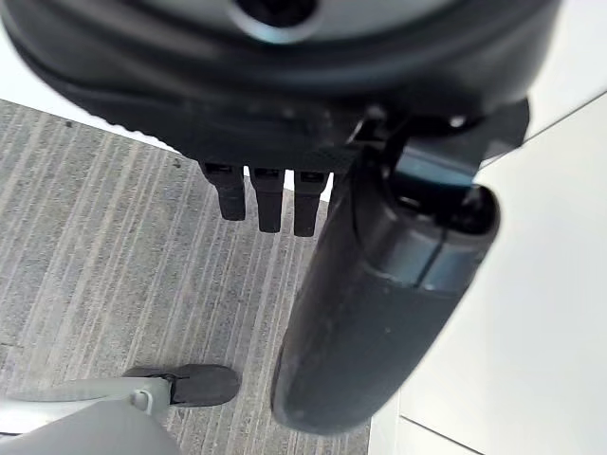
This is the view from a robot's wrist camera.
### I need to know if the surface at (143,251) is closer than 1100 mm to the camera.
yes

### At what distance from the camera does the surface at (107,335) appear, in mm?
approx. 510 mm

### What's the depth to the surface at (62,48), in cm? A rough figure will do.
approx. 4 cm

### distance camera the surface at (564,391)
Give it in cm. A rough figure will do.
approx. 29 cm

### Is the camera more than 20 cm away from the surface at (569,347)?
yes

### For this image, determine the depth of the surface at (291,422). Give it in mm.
approx. 87 mm

